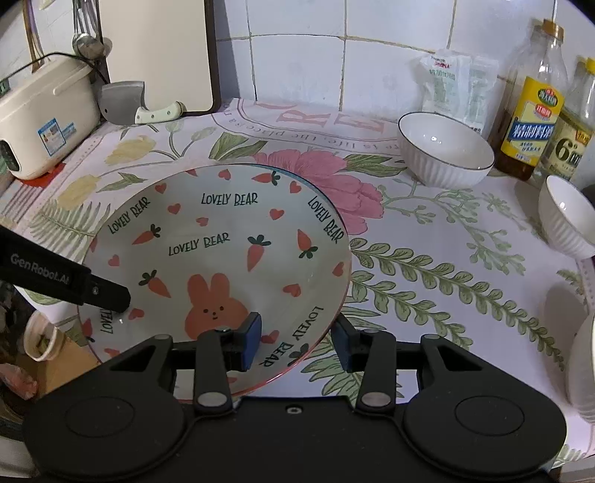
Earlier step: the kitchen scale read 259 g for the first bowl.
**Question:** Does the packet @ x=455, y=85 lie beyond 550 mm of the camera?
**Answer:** No

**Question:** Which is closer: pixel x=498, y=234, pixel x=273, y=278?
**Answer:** Pixel x=273, y=278

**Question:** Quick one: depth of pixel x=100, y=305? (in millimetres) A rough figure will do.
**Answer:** About 135 mm

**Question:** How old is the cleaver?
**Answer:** I can't tell the cleaver's age from the photo.

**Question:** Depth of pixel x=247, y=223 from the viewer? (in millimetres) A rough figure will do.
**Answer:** About 210 mm

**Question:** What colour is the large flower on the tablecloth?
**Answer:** Pink

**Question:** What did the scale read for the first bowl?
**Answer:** The scale read 259 g for the first bowl.

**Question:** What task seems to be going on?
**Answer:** Picking up or placing a plate

